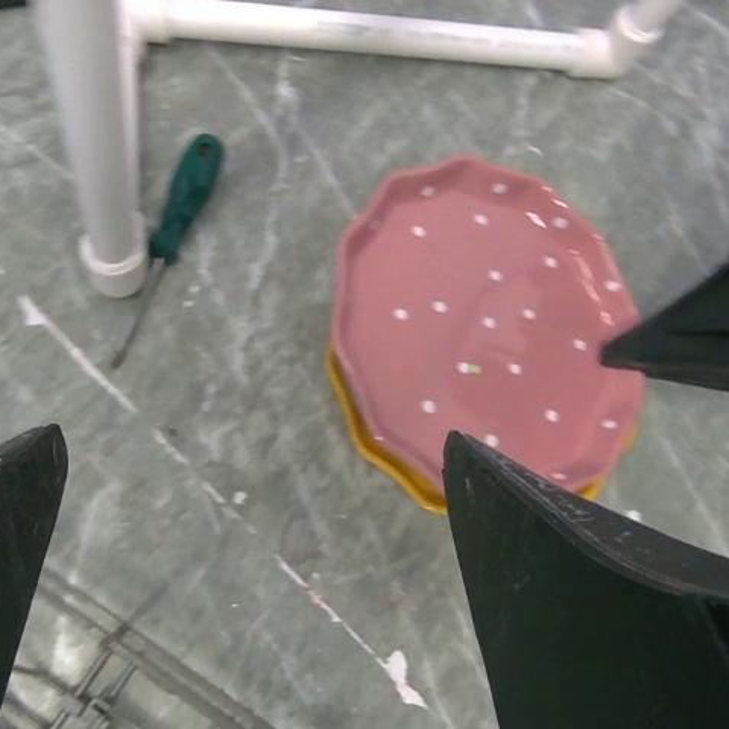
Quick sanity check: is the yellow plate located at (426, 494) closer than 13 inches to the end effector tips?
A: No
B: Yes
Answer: B
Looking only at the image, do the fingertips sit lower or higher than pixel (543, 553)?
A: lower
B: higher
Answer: B
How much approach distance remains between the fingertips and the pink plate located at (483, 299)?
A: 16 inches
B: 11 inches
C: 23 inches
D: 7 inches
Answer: D
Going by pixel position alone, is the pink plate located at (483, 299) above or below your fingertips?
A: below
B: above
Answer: B
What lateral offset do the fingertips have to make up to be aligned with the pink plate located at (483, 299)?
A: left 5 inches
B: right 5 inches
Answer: B
